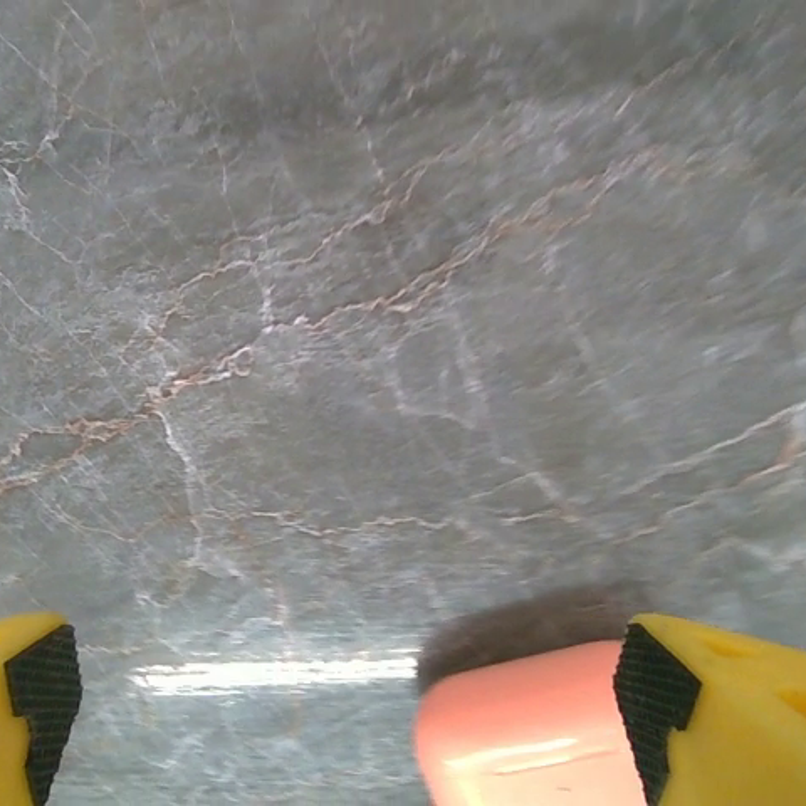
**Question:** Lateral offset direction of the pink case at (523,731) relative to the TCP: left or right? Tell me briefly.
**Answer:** The pink case at (523,731) lies to the gripper's right.

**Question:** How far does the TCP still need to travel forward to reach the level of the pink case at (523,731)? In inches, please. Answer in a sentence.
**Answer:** Along where the gripper points, the separation between its tips and the pink case at (523,731) is 1.0 inches.

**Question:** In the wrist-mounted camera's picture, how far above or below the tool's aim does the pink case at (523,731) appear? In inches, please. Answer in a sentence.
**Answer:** The TCP, moving up or down in the tool frame to center on the pink case at (523,731), needs to go 2.1 inches down.

